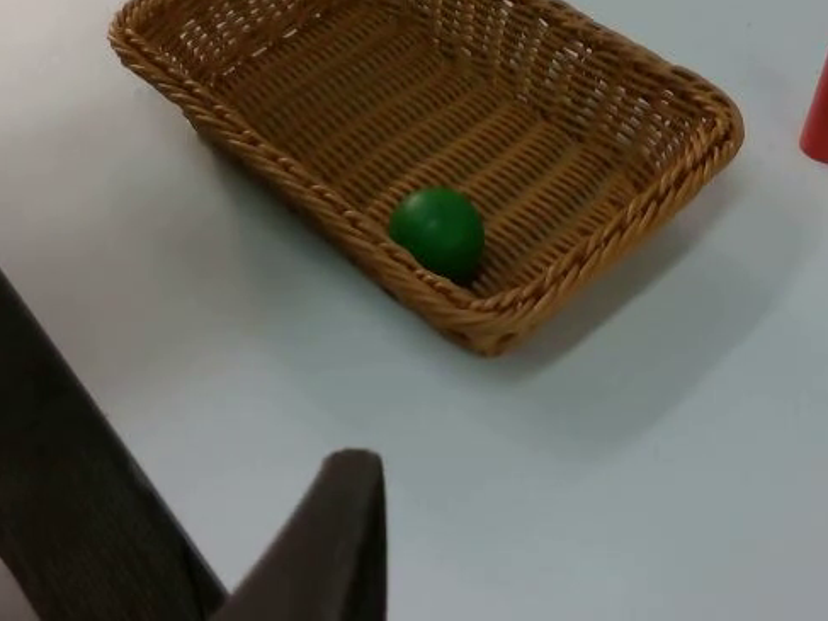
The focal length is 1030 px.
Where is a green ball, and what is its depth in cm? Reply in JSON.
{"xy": [436, 222], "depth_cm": 45.4}
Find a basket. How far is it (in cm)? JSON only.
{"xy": [349, 50], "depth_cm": 60.7}
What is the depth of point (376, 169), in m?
0.540
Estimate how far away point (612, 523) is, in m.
0.413
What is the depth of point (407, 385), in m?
0.459
